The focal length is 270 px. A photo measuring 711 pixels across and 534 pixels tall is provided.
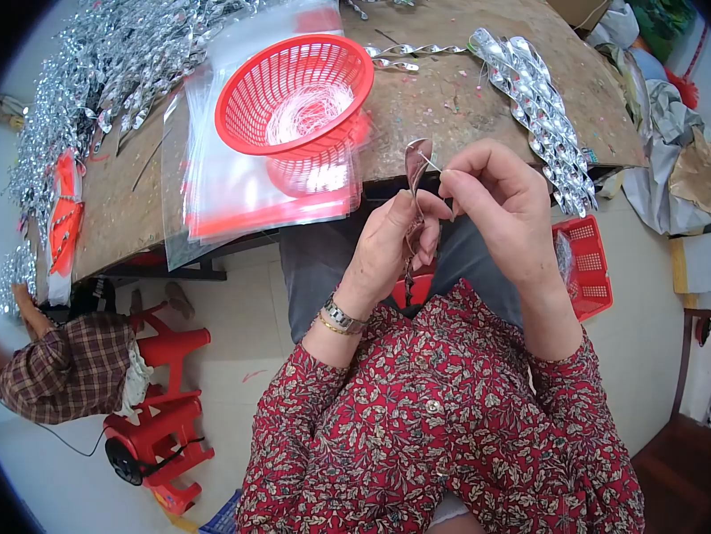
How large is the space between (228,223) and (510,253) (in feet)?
1.023

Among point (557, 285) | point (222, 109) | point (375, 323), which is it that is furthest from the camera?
point (375, 323)

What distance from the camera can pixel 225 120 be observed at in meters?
0.264

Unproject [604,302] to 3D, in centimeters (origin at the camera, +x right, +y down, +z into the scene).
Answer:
(100.0, 13.8, 75.3)

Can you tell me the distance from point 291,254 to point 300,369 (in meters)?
0.183

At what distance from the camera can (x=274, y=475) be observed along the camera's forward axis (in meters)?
0.195

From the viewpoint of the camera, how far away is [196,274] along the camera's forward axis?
1.063m

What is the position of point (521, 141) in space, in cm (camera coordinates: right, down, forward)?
(21.8, -17.2, 28.9)

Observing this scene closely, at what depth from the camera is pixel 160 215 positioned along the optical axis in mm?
356

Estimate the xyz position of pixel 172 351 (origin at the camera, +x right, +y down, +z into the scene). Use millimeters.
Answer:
(-764, 339, 906)

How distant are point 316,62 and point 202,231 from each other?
27.4 cm

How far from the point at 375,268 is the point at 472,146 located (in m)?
0.132

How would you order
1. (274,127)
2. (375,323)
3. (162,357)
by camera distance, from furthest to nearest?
(162,357) → (375,323) → (274,127)

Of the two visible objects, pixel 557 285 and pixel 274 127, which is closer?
pixel 557 285

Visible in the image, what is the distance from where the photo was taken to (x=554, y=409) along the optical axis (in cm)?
21.8

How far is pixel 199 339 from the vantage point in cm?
105.7

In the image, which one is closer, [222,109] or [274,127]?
[222,109]

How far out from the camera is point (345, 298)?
0.880 feet

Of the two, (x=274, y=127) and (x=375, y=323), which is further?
(x=375, y=323)

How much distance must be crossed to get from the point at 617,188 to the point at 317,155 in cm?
142.3

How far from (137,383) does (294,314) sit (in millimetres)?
804

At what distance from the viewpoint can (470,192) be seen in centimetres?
16.6

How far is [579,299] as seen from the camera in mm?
891
